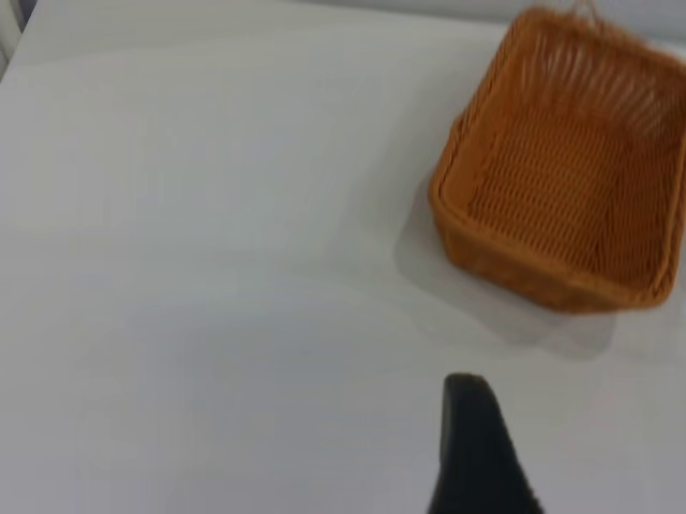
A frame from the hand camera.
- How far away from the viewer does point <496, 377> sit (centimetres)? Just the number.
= 52.7
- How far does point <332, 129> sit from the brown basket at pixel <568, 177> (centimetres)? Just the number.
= 23.3
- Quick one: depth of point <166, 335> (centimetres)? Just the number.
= 50.5
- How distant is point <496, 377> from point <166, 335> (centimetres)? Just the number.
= 26.1
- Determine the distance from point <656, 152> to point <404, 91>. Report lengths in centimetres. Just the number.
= 24.9
